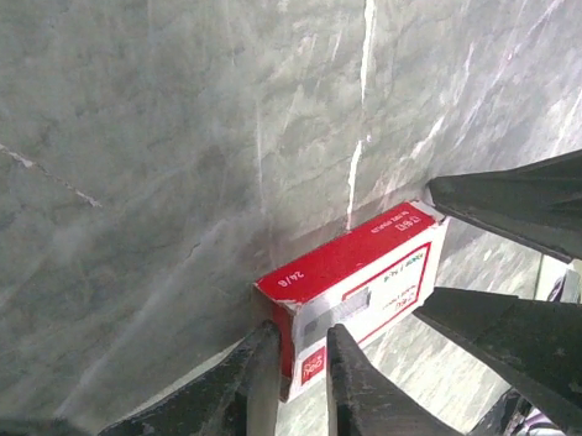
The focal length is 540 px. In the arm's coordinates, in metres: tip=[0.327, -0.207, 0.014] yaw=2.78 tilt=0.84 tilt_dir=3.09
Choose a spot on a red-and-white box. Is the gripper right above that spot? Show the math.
Red-and-white box: pixel (356, 284)
Where the gripper would land: (301, 328)
Error right in the picture ≈ 0.021 m
Error up in the picture ≈ 0.005 m
Picture right, in the arm's axes = (cos(yaw), sin(yaw)) = (cos(2.78), sin(2.78)) = (-0.935, 0.354)
Picture up, in the arm's axes = (-sin(yaw), cos(yaw)) = (-0.354, -0.935)
Move = error right × picture right + error up × picture up = 0.021 × (-0.935, 0.354) + 0.005 × (-0.354, -0.935) = (-0.021, 0.003) m
Target = tip + move = (0.327, -0.207) + (-0.021, 0.003) = (0.306, -0.204) m
Length of the move = √((-0.021)² + 0.003²) = 0.021 m
Lined up (within 0.02 m)? 0.021 ≥ 0.02, so no
